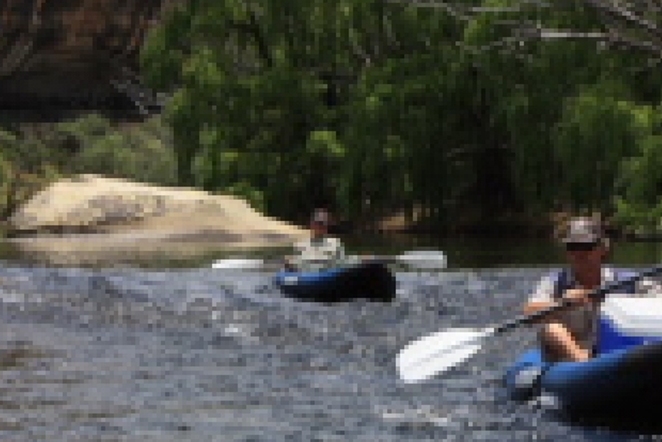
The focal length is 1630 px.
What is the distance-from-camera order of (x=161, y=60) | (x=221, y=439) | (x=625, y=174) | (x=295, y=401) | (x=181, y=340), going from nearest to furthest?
(x=221, y=439) → (x=295, y=401) → (x=181, y=340) → (x=625, y=174) → (x=161, y=60)

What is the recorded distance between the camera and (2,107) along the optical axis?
5884 cm

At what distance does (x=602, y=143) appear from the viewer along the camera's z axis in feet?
85.3

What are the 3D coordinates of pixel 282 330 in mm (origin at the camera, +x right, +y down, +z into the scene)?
(-430, 967, 14402)

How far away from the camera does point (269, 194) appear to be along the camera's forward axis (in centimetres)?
3448

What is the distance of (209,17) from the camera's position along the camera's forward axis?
3497 centimetres

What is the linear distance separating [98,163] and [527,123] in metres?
22.7

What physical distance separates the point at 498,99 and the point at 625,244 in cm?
374

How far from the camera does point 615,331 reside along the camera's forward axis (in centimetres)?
867

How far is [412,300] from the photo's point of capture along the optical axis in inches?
681

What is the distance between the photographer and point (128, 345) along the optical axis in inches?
518

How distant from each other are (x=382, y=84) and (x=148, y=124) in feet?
69.5

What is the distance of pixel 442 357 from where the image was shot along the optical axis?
1021 centimetres

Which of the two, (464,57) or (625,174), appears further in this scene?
(464,57)

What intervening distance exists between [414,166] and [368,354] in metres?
18.9

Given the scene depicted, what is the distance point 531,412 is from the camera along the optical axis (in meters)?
9.24

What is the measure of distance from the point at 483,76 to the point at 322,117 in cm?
489

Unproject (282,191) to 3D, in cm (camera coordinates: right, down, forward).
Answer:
(-103, -62, 3452)

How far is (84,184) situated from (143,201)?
2391 mm

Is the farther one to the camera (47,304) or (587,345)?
(47,304)

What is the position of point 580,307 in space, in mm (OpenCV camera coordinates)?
(1441, 499, 9423)

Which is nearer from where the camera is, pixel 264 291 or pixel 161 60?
pixel 264 291

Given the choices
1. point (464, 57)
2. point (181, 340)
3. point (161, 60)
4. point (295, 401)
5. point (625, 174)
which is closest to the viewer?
point (295, 401)
